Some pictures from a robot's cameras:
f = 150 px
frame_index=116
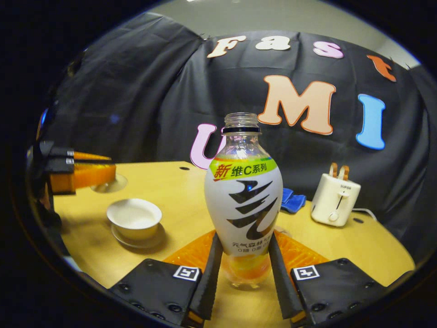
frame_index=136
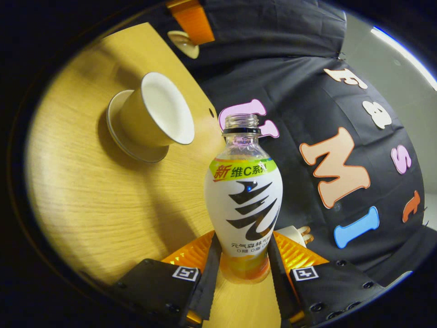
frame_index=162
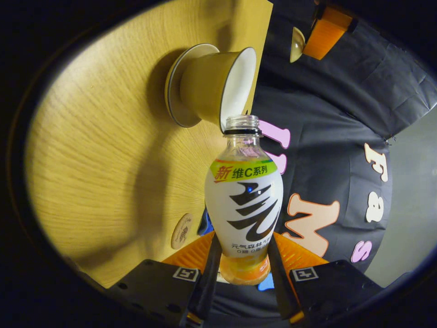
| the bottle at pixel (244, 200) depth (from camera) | 8.2 centimetres |
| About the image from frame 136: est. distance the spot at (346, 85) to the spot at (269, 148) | 81.3 centimetres |
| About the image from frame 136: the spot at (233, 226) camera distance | 9.1 centimetres |
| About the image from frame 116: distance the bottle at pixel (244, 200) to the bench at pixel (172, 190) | 46.7 centimetres |
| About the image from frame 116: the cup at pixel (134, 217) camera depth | 26.2 centimetres |
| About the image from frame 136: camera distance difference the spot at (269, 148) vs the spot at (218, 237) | 58.5 centimetres |
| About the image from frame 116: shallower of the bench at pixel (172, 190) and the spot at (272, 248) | The spot at (272, 248) |
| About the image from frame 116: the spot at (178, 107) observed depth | 86.8 centimetres |
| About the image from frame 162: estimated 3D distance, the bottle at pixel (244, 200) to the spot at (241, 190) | 0.7 centimetres |
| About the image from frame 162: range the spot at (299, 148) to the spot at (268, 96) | 38.5 centimetres |
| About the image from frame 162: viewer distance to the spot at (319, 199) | 60.0 centimetres |
